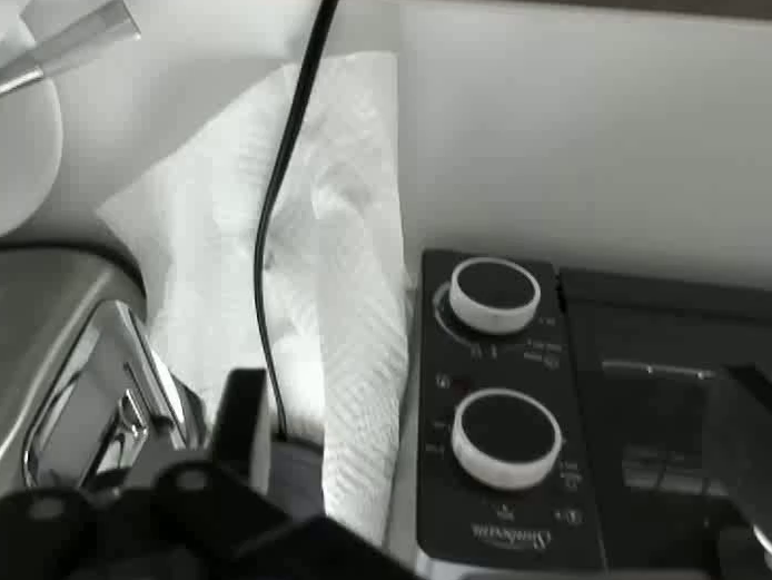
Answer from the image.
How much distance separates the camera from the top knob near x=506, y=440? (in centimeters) About 31.6 cm
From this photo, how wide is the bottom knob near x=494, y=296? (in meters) About 0.042 m
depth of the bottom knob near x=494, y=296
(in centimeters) About 38.2 cm
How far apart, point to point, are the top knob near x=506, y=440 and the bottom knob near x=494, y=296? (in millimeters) About 87 mm
